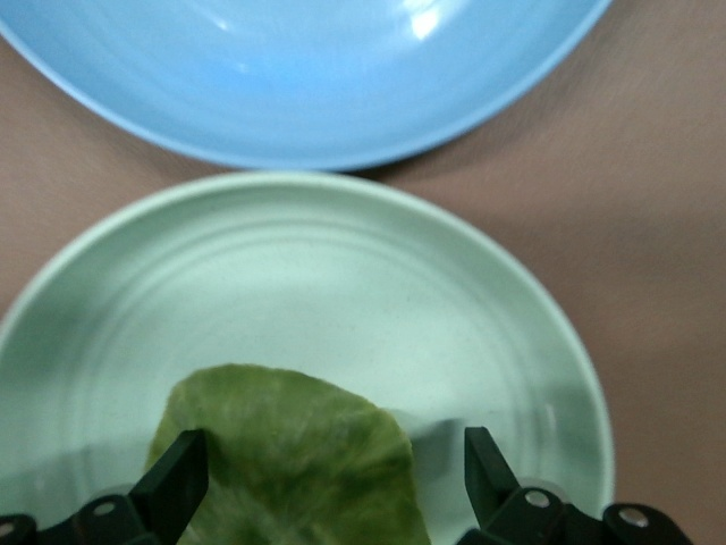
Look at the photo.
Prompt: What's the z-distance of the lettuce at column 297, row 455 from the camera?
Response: 5.4 inches

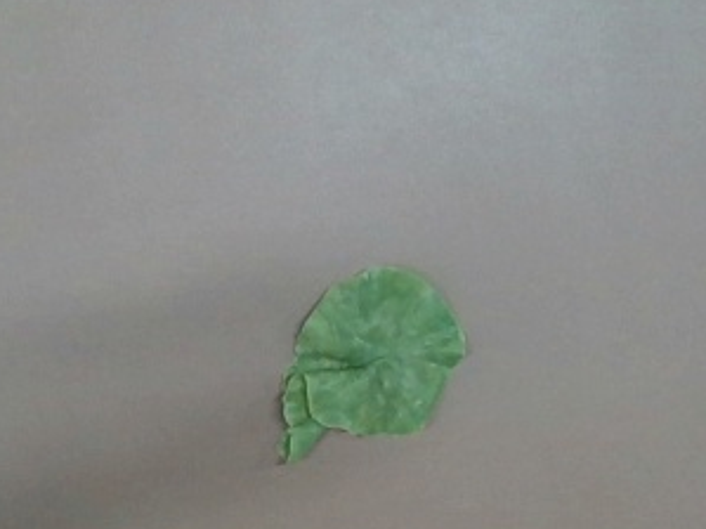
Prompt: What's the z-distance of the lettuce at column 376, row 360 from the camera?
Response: 23.5 inches

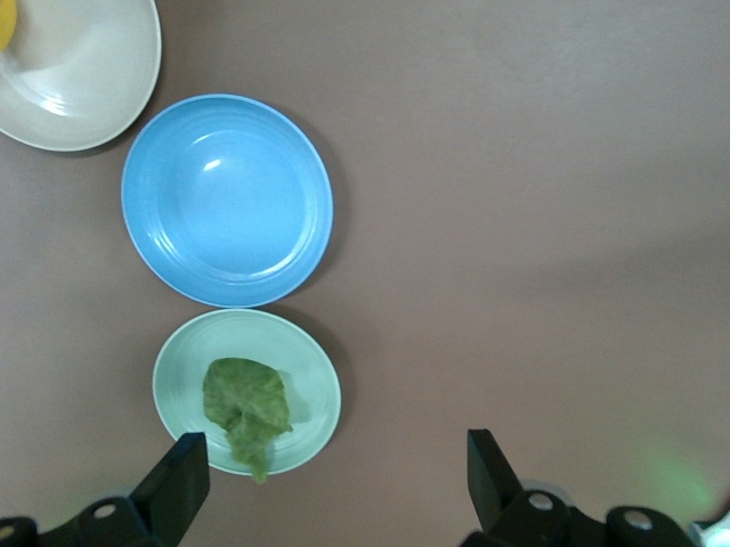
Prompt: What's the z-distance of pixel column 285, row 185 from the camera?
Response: 16.3 inches

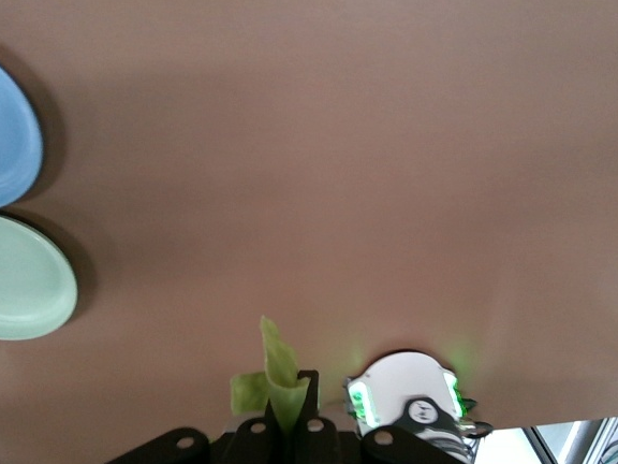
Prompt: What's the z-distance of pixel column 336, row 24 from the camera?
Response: 17.5 inches

